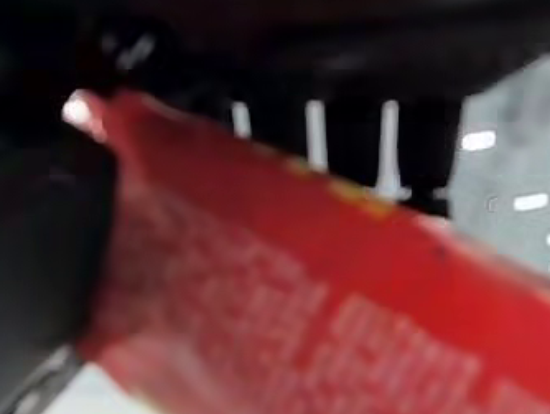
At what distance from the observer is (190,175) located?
9.7 cm

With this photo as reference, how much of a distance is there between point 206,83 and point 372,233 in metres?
0.04

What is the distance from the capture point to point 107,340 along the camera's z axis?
0.309ft

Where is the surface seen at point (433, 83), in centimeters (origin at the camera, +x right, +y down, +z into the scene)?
(2.1, -1.7, 6.6)

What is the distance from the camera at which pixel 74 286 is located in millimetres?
75

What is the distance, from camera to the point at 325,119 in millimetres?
121

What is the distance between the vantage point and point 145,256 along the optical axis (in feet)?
0.31

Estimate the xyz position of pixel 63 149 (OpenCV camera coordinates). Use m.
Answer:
(-0.025, -0.007, 0.063)

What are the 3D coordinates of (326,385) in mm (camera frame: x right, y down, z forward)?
(8, 29, 80)

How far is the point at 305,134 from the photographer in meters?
0.13

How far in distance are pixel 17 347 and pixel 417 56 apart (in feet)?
0.22

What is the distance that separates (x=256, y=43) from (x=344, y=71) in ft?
0.04

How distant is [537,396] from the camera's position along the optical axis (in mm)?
70

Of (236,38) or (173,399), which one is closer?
(236,38)

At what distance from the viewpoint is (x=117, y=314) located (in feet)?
0.30

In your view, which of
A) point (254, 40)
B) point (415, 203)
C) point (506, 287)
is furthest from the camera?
point (415, 203)

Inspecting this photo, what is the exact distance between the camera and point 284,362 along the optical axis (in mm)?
84

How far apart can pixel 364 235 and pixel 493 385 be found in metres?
0.03

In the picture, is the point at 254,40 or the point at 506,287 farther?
the point at 506,287

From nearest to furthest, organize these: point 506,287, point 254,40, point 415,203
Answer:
1. point 254,40
2. point 506,287
3. point 415,203

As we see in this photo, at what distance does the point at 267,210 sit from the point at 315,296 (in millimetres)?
18

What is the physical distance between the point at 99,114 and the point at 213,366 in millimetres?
51
